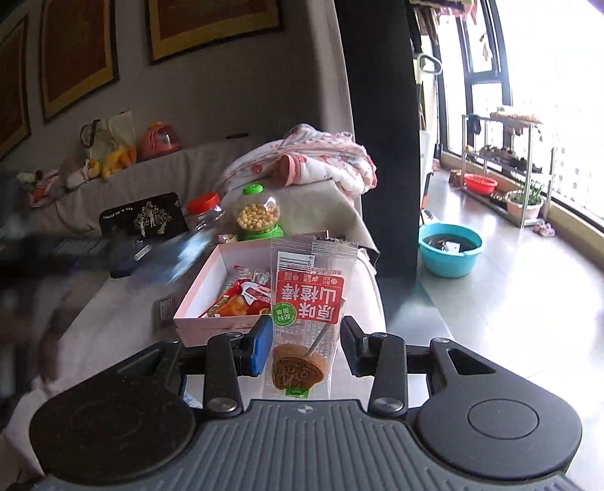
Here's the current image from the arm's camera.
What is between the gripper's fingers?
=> A wrapped snack on a stick
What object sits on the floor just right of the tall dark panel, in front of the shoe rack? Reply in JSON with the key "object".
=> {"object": "blue basin"}
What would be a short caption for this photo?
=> Gripper at work in a living room
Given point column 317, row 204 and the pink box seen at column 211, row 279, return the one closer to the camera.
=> pink box seen at column 211, row 279
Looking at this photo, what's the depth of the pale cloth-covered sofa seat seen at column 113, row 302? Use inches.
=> 19.5
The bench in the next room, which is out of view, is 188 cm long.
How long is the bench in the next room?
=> The bench in the next room is 188 cm long.
